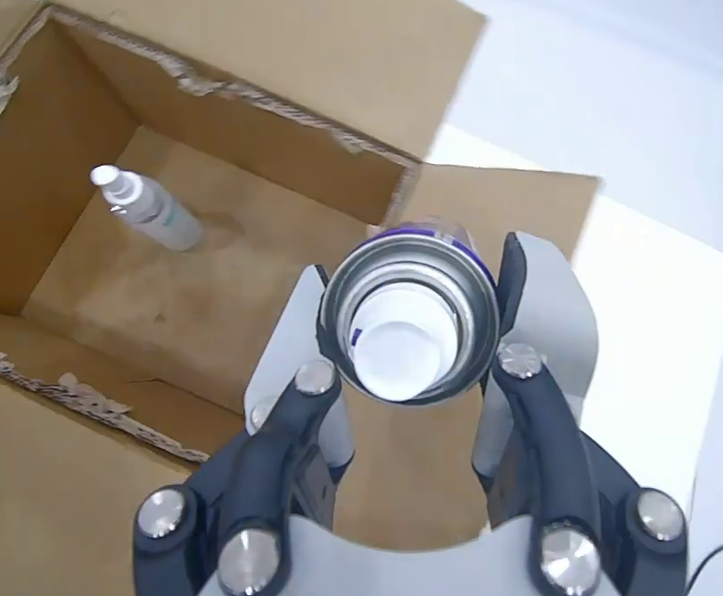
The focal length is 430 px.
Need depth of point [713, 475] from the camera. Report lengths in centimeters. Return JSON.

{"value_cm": 96.1}

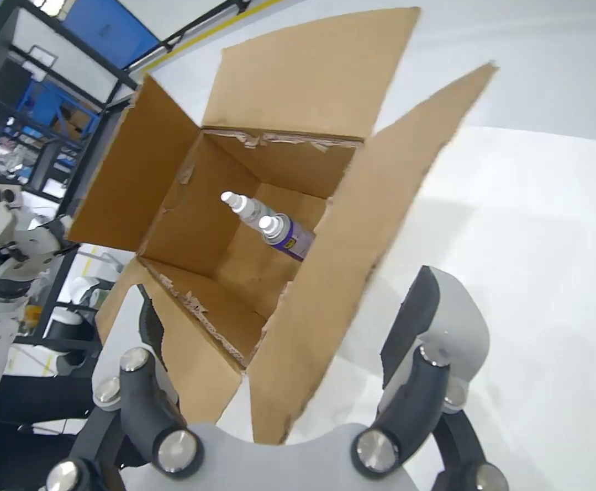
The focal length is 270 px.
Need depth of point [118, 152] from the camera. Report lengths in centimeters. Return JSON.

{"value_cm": 36.1}

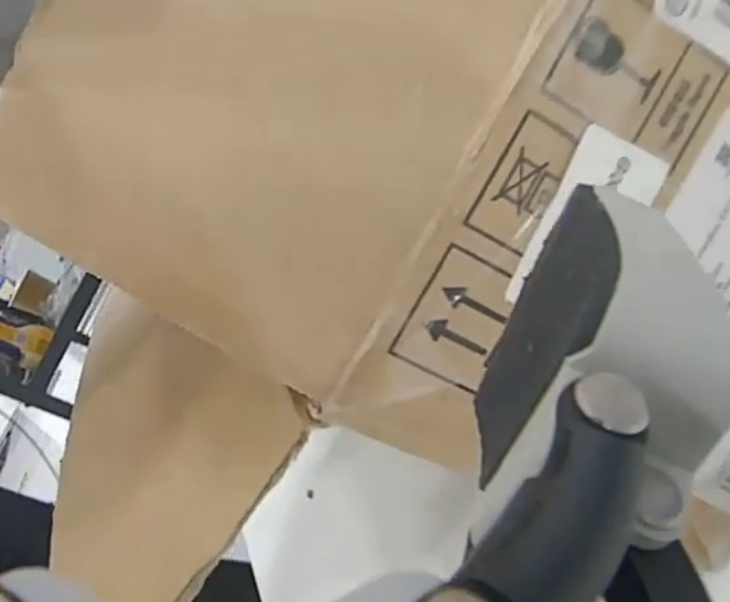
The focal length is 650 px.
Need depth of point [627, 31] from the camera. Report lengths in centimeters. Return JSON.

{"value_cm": 16.8}

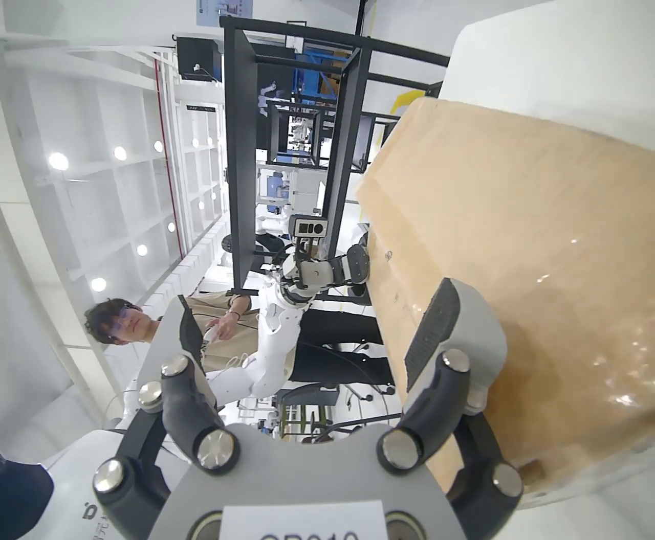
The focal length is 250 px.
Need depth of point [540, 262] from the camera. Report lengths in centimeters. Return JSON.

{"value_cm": 11.3}

